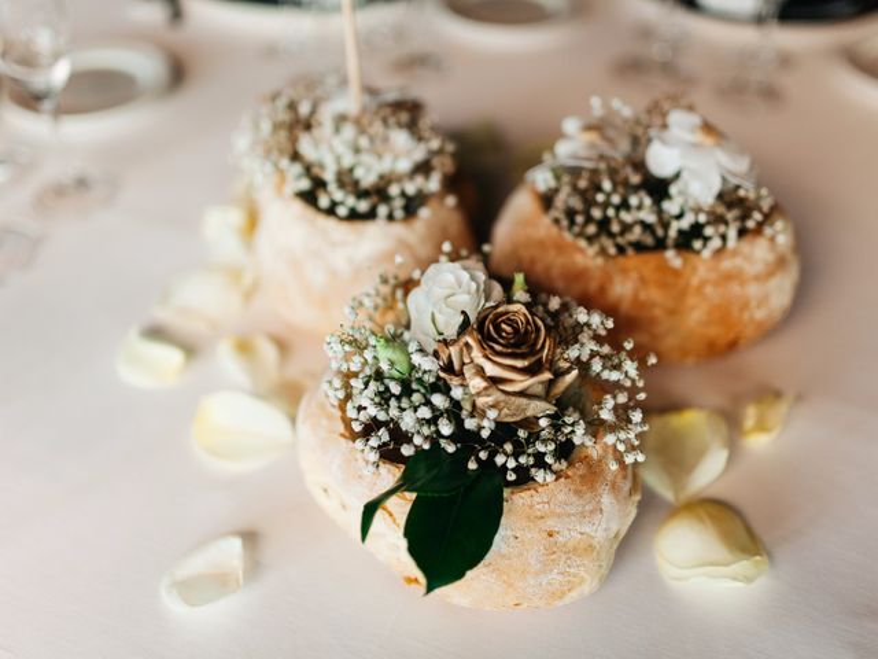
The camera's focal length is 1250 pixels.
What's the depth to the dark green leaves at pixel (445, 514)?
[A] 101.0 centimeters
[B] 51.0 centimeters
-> B
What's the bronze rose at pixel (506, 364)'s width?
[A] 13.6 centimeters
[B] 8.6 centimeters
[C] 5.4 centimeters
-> C
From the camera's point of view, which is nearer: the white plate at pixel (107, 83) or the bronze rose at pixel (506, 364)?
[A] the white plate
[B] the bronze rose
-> B
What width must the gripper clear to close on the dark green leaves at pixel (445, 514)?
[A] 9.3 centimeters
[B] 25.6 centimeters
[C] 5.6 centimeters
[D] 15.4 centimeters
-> C
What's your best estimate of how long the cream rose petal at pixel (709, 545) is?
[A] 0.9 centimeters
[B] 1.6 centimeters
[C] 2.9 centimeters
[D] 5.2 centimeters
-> D
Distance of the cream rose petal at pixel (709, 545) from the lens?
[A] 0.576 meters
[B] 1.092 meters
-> A
